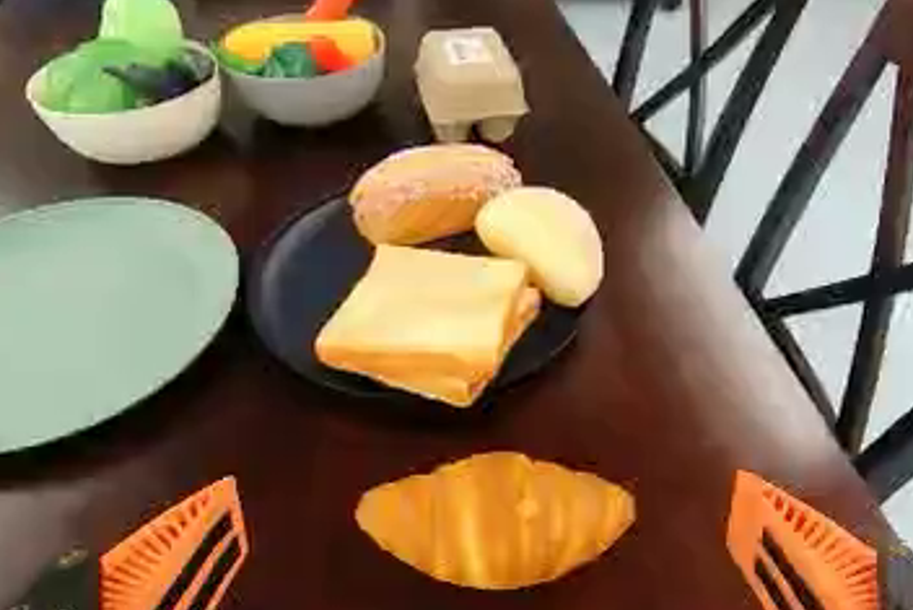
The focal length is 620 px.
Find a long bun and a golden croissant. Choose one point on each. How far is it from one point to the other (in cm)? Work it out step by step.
Long bun: at (429, 190), depth ≈ 46.7 cm
Golden croissant: at (499, 520), depth ≈ 29.7 cm
Gap across the image ≈ 21.1 cm
Depth gap = 46.7 - 29.7 = 17.0 cm
Straight-line distance = √(gap across the image² + depth gap²) = √(21.1² + 17.0²) = 27.1 cm
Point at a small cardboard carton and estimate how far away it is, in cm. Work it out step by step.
Location: (473, 86)
Edges: (419, 90), (522, 83)
Size in pixels = √((522 - 419)² + (90 - 83)²) = 103 px
Physical size ≈ 9.9 cm
Distance = focal length × physical size / size in pixels = 620 × 9.9 / 103 = 59.6 cm
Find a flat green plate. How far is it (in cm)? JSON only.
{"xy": [32, 330], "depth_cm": 42.4}
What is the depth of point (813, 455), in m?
0.373
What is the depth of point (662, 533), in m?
0.338
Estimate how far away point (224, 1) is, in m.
0.869
